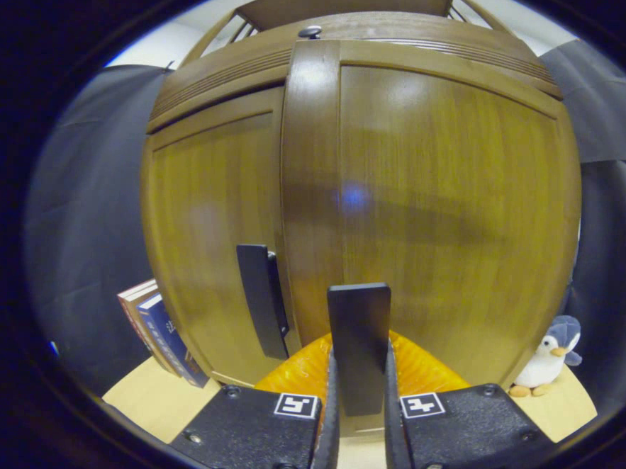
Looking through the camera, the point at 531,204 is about 12 centimetres away.
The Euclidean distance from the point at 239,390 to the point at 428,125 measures 22 centimetres.
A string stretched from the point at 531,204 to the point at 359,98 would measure 17 centimetres.
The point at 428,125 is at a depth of 14 centimetres.
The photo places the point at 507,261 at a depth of 13 centimetres.
